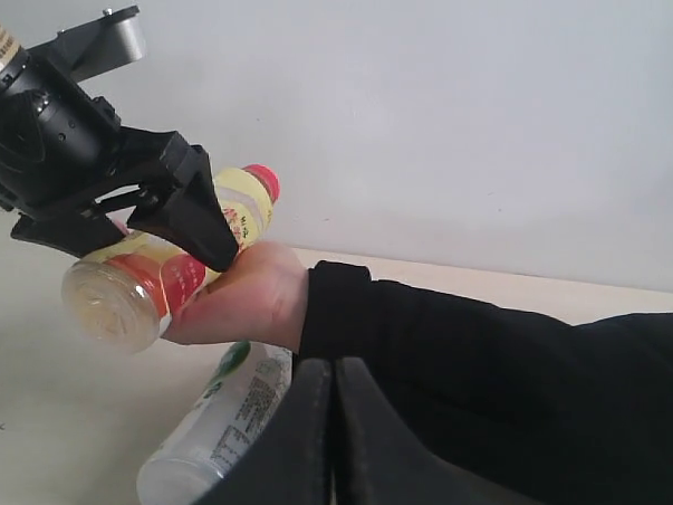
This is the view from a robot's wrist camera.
Which horizontal direction does the black sleeve at (561, 412) take toward the bottle at (124, 291) in this image, right or left? Left.
with the bottle at (124, 291) as reference, is the black sleeve at (561, 412) up or down in the image Down.
